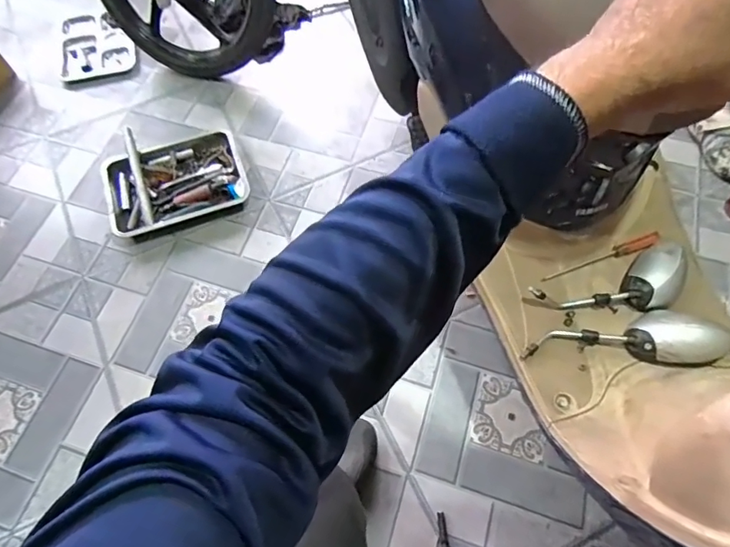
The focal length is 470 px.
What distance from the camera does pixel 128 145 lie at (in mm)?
1228

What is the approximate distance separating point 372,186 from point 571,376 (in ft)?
2.112

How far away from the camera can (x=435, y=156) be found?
0.803 ft

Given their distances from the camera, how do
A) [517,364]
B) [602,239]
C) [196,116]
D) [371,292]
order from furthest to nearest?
[196,116], [602,239], [517,364], [371,292]

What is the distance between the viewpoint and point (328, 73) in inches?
60.82

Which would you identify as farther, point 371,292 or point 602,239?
point 602,239

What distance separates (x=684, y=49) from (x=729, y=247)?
4.190ft

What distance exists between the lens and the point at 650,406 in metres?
0.667

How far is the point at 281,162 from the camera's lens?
51.02 inches

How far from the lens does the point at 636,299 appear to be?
2.620 feet

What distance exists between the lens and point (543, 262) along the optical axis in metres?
0.826

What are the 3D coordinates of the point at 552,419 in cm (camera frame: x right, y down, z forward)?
(28.4, 22.2, 72.9)

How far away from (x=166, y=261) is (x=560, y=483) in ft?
3.354

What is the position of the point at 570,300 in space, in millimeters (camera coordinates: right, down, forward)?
(350, 47, 823)

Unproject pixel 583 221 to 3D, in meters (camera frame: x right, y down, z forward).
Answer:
(0.386, -0.093, 0.855)

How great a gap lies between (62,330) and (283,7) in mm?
1183

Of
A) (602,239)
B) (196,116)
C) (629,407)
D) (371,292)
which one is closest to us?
(371,292)

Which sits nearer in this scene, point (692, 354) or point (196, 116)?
point (692, 354)

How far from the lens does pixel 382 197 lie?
0.248 metres

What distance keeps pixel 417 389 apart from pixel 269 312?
2.802 feet

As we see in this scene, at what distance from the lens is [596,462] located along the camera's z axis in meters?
0.634

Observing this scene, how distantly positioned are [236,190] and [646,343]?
3.121 feet

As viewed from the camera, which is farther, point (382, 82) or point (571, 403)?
point (382, 82)
